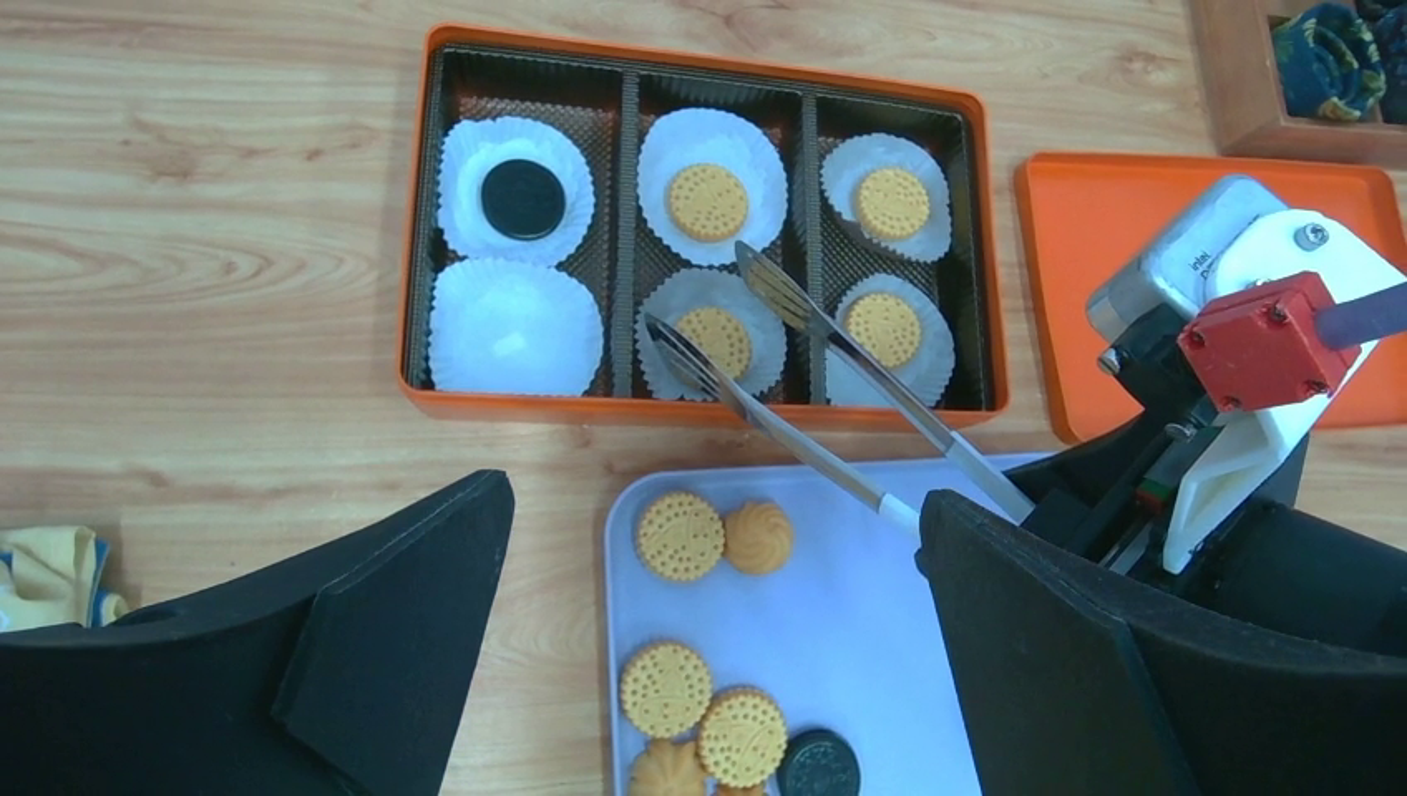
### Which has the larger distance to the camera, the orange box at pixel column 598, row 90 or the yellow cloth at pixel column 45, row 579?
the orange box

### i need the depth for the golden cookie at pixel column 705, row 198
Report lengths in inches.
16.6 inches

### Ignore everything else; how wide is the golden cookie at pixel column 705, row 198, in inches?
1.9 inches

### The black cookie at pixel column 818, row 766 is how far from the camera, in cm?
37.7 centimetres

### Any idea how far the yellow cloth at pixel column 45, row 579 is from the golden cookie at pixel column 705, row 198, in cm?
36.6 centimetres

